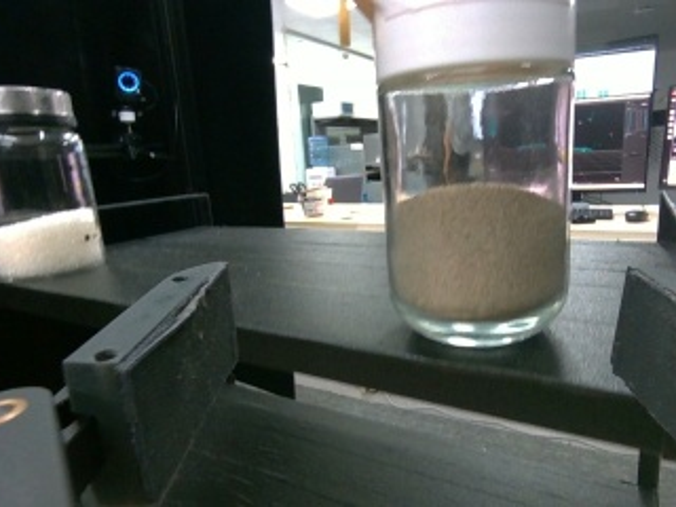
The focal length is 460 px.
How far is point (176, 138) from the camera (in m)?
1.338
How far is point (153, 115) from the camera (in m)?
1.327
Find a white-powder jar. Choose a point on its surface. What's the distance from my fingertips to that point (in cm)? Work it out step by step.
Where the fingertips would meet: at (416, 280), depth ≈ 11.2 cm
White-powder jar: at (32, 184), depth ≈ 23.3 cm
Forward = object depth − fingertip depth = 23.3 − 11.2 = 12.1 cm
Right of the fingertips ≈ -18.6 cm
Down from the fingertips ≈ -4.2 cm
Straight-line distance = √(forward² + right² + down²) = √(12.1² + (-18.6)² + (-4.2)²) = 22.6 cm
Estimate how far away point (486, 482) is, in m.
0.283
